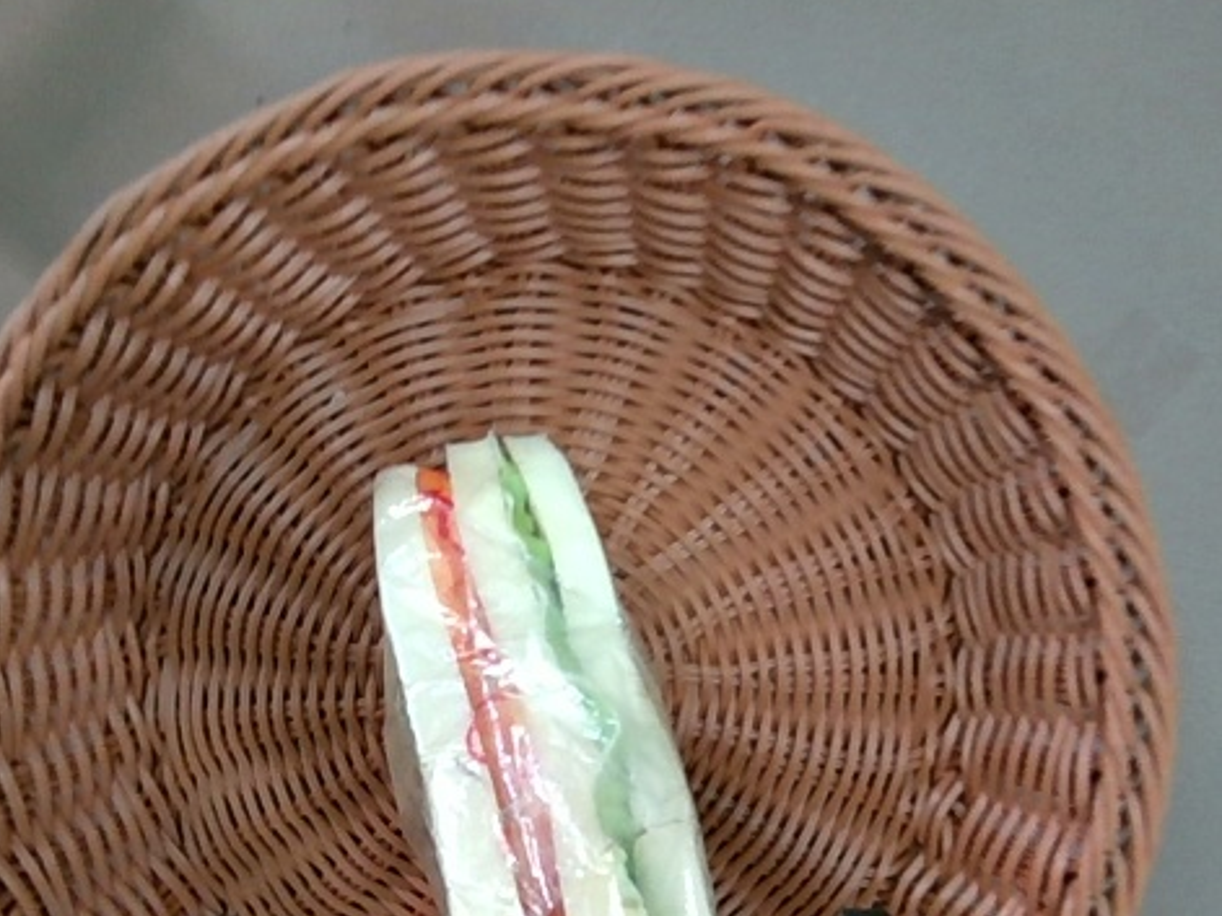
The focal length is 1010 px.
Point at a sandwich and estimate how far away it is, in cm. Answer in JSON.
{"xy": [543, 808], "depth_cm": 18.9}
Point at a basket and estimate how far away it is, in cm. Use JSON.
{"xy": [112, 574], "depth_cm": 26.8}
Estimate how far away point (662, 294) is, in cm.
26.8
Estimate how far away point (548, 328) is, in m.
0.265
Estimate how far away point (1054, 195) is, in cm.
27.4
